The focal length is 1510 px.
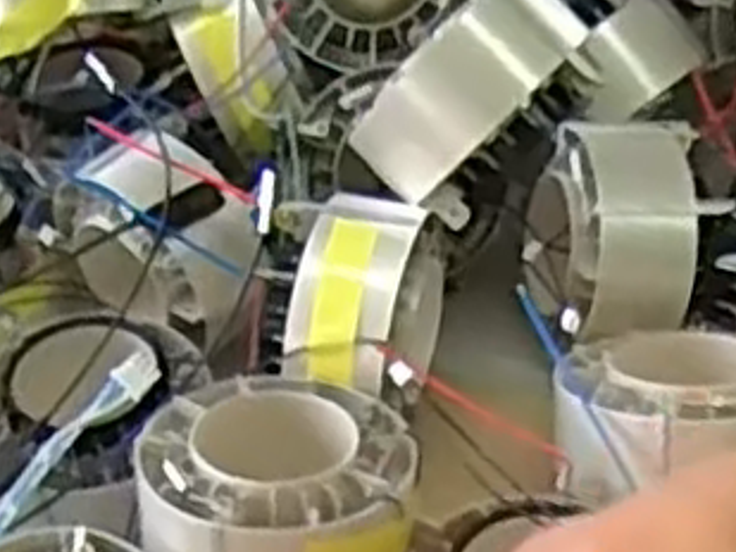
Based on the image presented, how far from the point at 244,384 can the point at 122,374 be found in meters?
0.031

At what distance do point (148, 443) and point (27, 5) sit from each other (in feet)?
0.533

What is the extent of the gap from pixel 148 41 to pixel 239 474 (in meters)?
0.179

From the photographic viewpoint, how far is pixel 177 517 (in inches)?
13.47

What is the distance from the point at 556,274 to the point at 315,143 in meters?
0.087

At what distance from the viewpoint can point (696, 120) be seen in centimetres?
45.6

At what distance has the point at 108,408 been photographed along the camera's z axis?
37.6cm

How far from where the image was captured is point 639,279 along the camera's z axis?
1.333 feet

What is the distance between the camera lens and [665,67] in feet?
1.501

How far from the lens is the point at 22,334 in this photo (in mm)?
408

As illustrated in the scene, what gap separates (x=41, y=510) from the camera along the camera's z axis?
1.225 ft

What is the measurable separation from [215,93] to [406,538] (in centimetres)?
17.5

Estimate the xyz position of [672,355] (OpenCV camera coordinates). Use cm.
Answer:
(7.5, 2.0, 38.3)

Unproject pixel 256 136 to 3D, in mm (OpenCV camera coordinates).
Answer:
(-36, -44, 481)

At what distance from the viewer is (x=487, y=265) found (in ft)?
1.513

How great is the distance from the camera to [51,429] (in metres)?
0.372

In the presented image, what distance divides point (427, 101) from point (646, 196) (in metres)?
0.063

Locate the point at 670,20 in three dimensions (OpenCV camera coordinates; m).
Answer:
(0.088, -0.075, 0.461)
